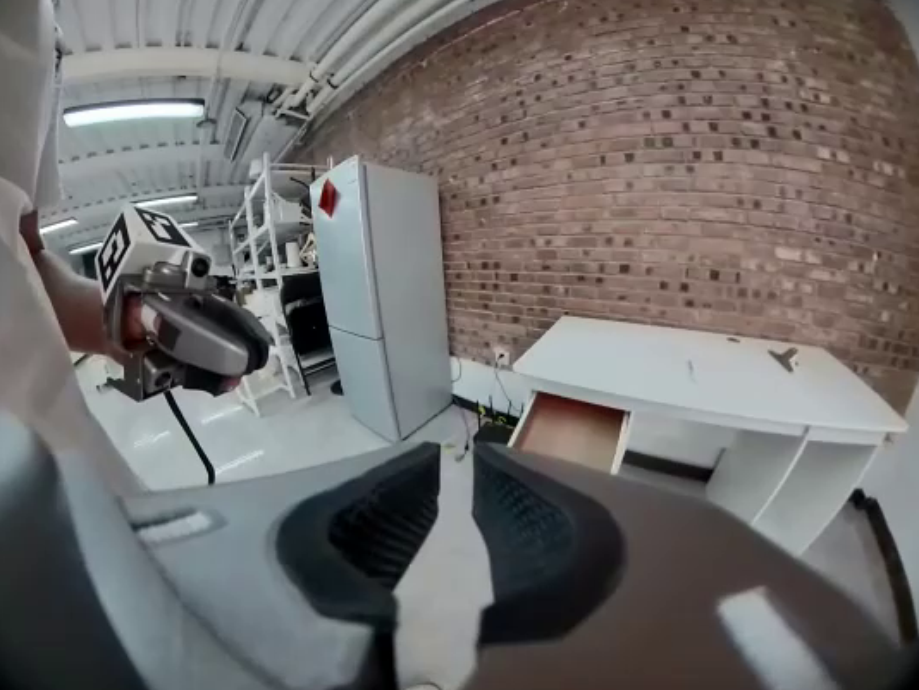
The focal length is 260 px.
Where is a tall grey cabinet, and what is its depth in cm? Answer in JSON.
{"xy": [382, 289], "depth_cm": 123.1}
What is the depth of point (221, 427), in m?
1.53
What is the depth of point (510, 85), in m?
1.07
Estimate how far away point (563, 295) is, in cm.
120.4
